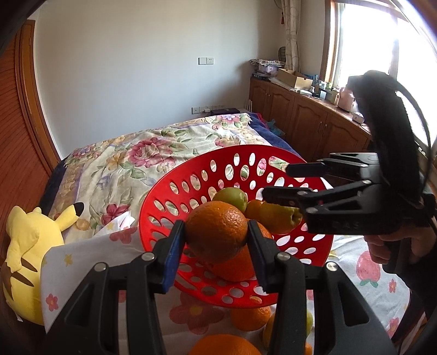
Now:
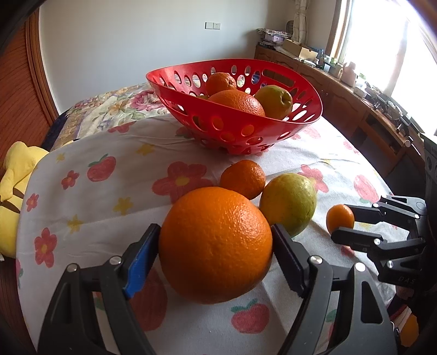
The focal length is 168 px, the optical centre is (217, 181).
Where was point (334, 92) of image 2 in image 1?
[333, 123]
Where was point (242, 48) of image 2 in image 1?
[236, 82]
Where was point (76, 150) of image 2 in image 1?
[83, 254]
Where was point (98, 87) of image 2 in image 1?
[96, 129]
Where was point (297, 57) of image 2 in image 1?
[293, 88]
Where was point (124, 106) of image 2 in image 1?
[122, 159]
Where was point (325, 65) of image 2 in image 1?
[321, 91]
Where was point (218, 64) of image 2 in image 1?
[219, 155]
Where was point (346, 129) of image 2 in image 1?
hidden
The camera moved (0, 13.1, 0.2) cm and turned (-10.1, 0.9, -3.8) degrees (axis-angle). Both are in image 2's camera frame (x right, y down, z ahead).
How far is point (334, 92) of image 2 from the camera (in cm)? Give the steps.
In image 1: (333, 123)
Lens distortion: too large to triangulate
Estimated depth ≈ 92.9 cm
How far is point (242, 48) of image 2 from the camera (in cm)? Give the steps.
In image 1: (236, 82)
Lens distortion: too large to triangulate
Estimated depth ≈ 154.5 cm
